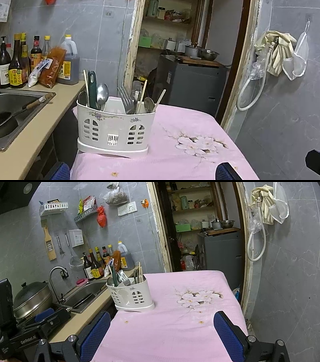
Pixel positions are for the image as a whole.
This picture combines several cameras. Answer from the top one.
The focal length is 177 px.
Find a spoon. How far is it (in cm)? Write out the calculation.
Pixel: (102, 93)
Endpoints: (103, 83), (103, 106)
Span in pixels = 106 - 83 = 23 px
Physical span: about 5.8 cm
Depth = focal length * physical span / span in pixels = 177 * 5.8 / 23 = 44.6 cm
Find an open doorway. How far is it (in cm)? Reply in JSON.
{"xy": [188, 29], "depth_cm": 207.4}
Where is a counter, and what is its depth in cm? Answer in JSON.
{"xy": [11, 166], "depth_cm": 30.6}
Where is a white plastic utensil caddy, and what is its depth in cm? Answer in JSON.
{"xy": [114, 132], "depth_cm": 40.0}
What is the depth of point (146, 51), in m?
2.110
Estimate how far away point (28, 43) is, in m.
0.793
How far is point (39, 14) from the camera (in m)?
0.733
